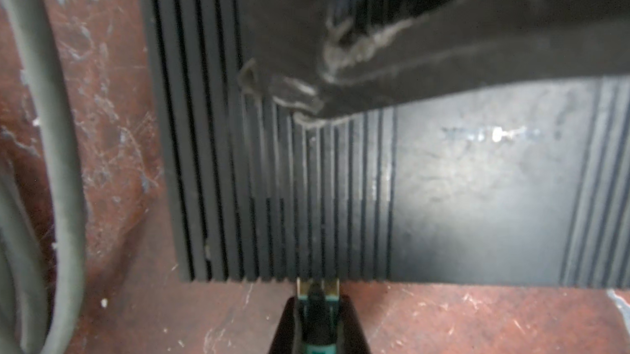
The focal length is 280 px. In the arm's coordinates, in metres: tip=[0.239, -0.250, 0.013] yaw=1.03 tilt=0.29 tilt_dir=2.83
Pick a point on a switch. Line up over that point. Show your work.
Switch: at (463, 197)
Spot straight below the gripper: (318, 314)
Error right in the picture ~ 0.032 m
Error up in the picture ~ 0.047 m
Picture right, in the arm's axes = (cos(yaw), sin(yaw)) = (cos(1.03), sin(1.03)) = (0.515, 0.857)
Picture up, in the arm's axes = (-sin(yaw), cos(yaw)) = (-0.857, 0.515)
Move = error right * picture right + error up * picture up = 0.032 * (0.515, 0.857) + 0.047 * (-0.857, 0.515) = (-0.024, 0.052) m
New position = tip + move = (0.239, -0.250) + (-0.024, 0.052) = (0.215, -0.198) m
Length of the move = sqrt((-0.024)**2 + 0.052**2) = 0.057 m
Lined up before moving (within 0.02 m)? 0.057 >= 0.02, so no
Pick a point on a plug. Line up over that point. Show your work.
Plug: at (315, 324)
Spot straight below the gripper: (318, 314)
Error right in the picture ~ -0.001 m
Error up in the picture ~ 0.005 m, ignoring height (the point only appears below the landing spot because of the viewpoint)
Picture right, in the arm's axes = (cos(yaw), sin(yaw)) = (cos(1.03), sin(1.03)) = (0.515, 0.857)
Picture up, in the arm's axes = (-sin(yaw), cos(yaw)) = (-0.857, 0.515)
Move = error right * picture right + error up * picture up = -0.001 * (0.515, 0.857) + 0.005 * (-0.857, 0.515) = (-0.005, 0.002) m
New position = tip + move = (0.239, -0.250) + (-0.005, 0.002) = (0.234, -0.248) m
Length of the move = sqrt((-0.005)**2 + 0.002**2) = 0.005 m
Lined up before moving (within 0.02 m)? 0.005 < 0.02, so yes
